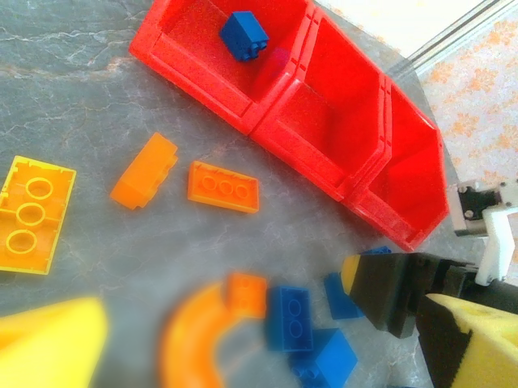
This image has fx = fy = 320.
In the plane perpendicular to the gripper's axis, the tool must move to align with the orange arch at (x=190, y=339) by 4.4 cm left and 10.4 cm down.
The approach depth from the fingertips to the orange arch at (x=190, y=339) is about 7.5 cm.
